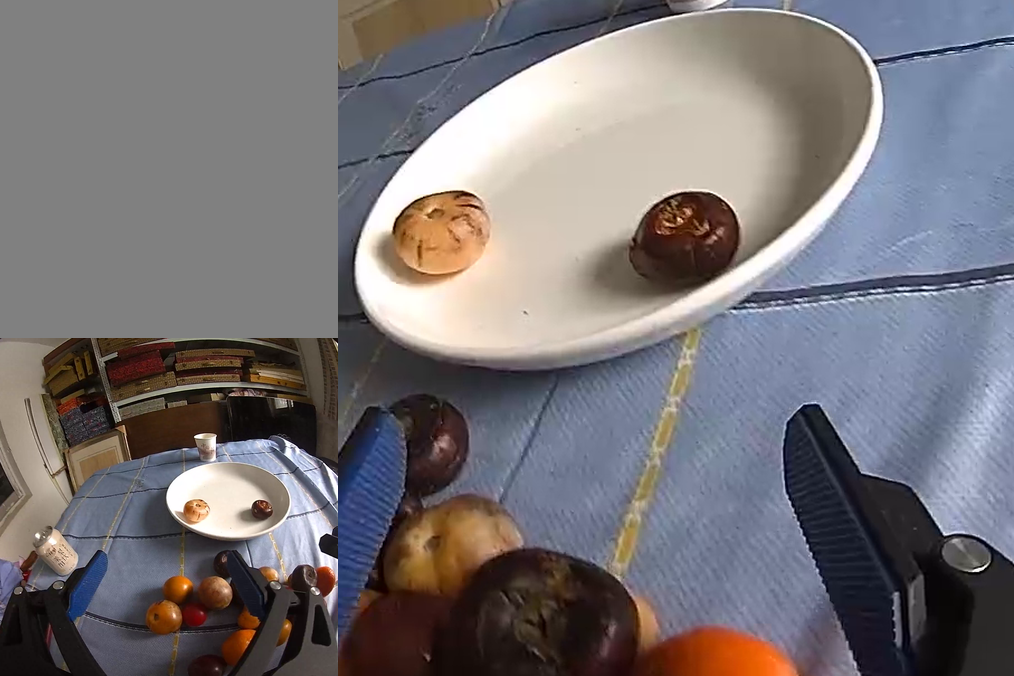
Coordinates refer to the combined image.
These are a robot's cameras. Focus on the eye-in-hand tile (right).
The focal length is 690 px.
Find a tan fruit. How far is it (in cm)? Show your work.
Location: (443, 232)
Opposite edges: (392, 235), (489, 235)
Size in pixels = 489 - 392 = 97 px
Actual size ≈ 4.6 cm
Distance = focal length × actual size / size in pixels = 690 × 4.6 / 97 = 32.7 cm
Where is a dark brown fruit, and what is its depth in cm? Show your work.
Location: (686, 237)
Opposite edges: (632, 240), (740, 240)
Size in pixels = 740 - 632 = 108 px
Actual size ≈ 3.9 cm
Distance = focal length × actual size / size in pixels = 690 × 3.9 / 108 = 24.9 cm
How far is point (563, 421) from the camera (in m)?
0.24
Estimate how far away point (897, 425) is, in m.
0.18
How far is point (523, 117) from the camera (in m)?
0.40
